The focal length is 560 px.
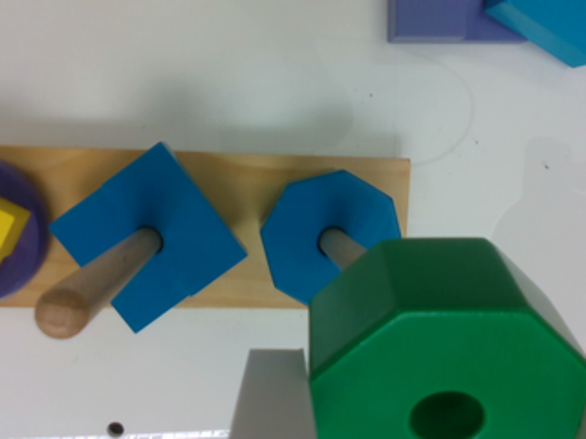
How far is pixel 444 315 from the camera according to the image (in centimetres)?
10.6

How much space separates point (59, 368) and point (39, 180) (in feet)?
0.370

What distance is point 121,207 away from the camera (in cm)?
26.8

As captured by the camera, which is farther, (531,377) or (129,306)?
(129,306)

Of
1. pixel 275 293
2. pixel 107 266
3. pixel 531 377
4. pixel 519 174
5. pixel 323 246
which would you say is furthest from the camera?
pixel 519 174

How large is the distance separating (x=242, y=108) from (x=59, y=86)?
101 millimetres

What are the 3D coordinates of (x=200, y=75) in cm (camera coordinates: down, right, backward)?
(-8.1, -5.3, -31.8)

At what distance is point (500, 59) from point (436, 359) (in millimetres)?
266

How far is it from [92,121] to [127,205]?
77mm

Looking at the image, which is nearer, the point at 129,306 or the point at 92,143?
the point at 129,306

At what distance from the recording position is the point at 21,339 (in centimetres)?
32.7

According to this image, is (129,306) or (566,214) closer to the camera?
(129,306)

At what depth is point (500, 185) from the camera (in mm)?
337

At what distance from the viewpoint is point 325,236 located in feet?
0.909

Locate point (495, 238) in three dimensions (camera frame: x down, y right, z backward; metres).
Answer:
(0.012, 0.121, -0.340)

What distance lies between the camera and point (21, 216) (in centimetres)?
27.3

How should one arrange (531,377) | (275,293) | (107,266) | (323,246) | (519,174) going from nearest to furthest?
1. (531,377)
2. (107,266)
3. (323,246)
4. (275,293)
5. (519,174)

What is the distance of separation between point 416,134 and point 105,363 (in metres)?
0.227

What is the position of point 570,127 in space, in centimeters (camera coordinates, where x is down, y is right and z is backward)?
(-5.4, 16.4, -33.6)

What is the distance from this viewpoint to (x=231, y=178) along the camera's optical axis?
1.004 ft

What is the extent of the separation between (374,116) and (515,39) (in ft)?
0.294

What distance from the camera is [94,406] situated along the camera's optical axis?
334 millimetres

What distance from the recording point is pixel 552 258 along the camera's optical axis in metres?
0.344
